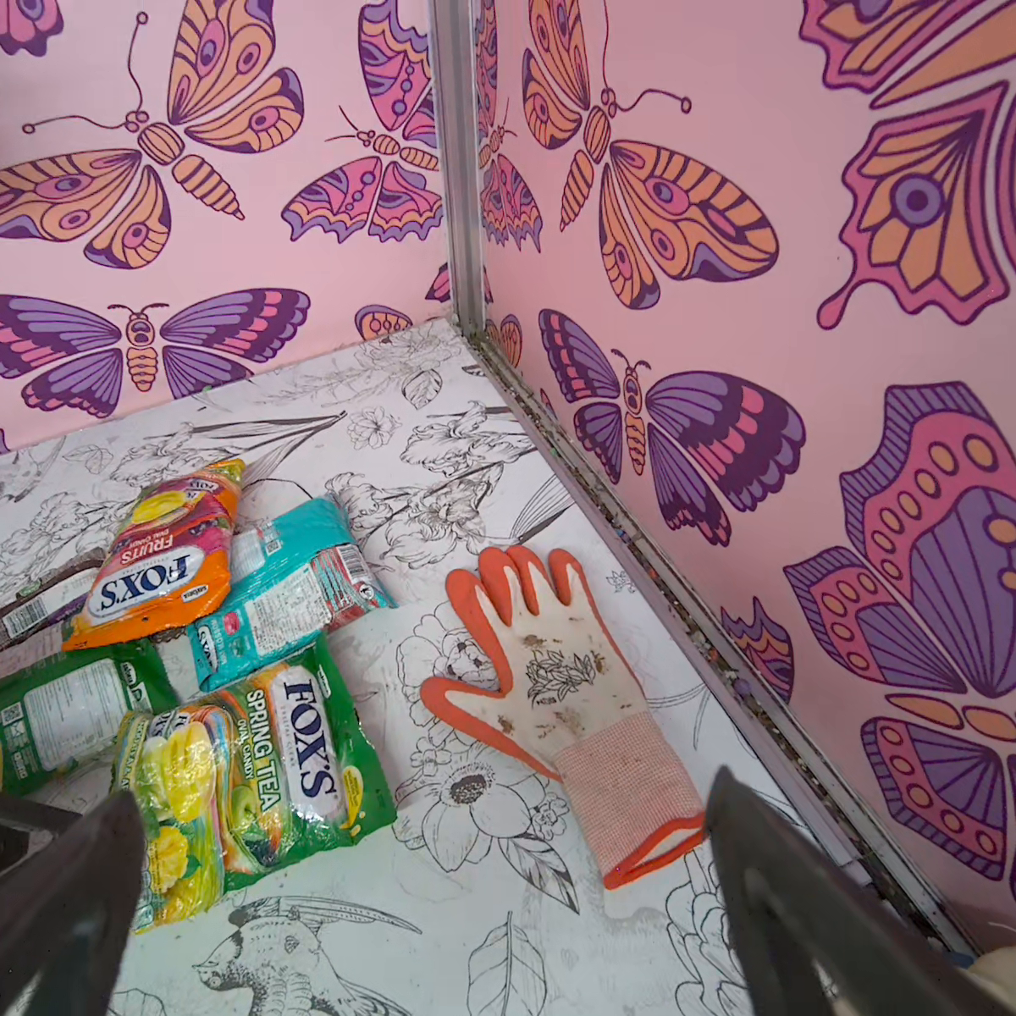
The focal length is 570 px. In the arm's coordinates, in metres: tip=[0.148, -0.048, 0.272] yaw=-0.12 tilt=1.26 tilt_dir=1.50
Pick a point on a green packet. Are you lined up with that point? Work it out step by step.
Green packet: pixel (255, 777)
Where the gripper would land if it went straight down: (505, 1011)
Gap right in the image ≈ -0.135 m
Gap up in the image ≈ 0.100 m
Image right, in the arm's axes = (cos(yaw), sin(yaw)) = (cos(-0.12), sin(-0.12)) = (0.993, -0.120)
Image up, in the arm's axes = (-sin(yaw), cos(yaw)) = (0.120, 0.993)
Move = gap right · image right + gap up · image up = -0.135 · (0.993, -0.120) + 0.100 · (0.120, 0.993) = (-0.122, 0.115) m
New position = tip + move = (0.148, -0.048) + (-0.122, 0.115) = (0.026, 0.067) m
Distance to move = √((-0.122)² + 0.115²) = 0.168 m
Lined up (within 0.02 m)? 0.168 ≥ 0.02, so no
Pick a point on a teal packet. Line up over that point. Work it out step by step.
Teal packet: pixel (306, 583)
Where the gripper would land if it went straight down: (505, 1011)
Gap right in the image ≈ -0.124 m
Gap up in the image ≈ 0.236 m
Image right, in the arm's axes = (cos(yaw), sin(yaw)) = (cos(-0.12), sin(-0.12)) = (0.993, -0.120)
Image up, in the arm's axes = (-sin(yaw), cos(yaw)) = (0.120, 0.993)
Move = gap right · image right + gap up · image up = -0.124 · (0.993, -0.120) + 0.236 · (0.120, 0.993) = (-0.095, 0.249) m
New position = tip + move = (0.148, -0.048) + (-0.095, 0.249) = (0.053, 0.201) m
Distance to move = √((-0.095)² + 0.249²) = 0.267 m
Lined up before moving (within 0.02 m)? 0.267 ≥ 0.02, so no
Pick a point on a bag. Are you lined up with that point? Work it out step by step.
Bag: pixel (164, 573)
Where the gripper would land if it went straight down: (505, 1011)
Gap right in the image ≈ -0.231 m
Gap up in the image ≈ 0.243 m
Image right, in the arm's axes = (cos(yaw), sin(yaw)) = (cos(-0.12), sin(-0.12)) = (0.993, -0.120)
Image up, in the arm's axes = (-sin(yaw), cos(yaw)) = (0.120, 0.993)
Move = gap right · image right + gap up · image up = -0.231 · (0.993, -0.120) + 0.243 · (0.120, 0.993) = (-0.200, 0.269) m
New position = tip + move = (0.148, -0.048) + (-0.200, 0.269) = (-0.052, 0.221) m
Distance to move = √((-0.200)² + 0.269²) = 0.335 m
Lined up (within 0.02 m)? 0.335 ≥ 0.02, so no
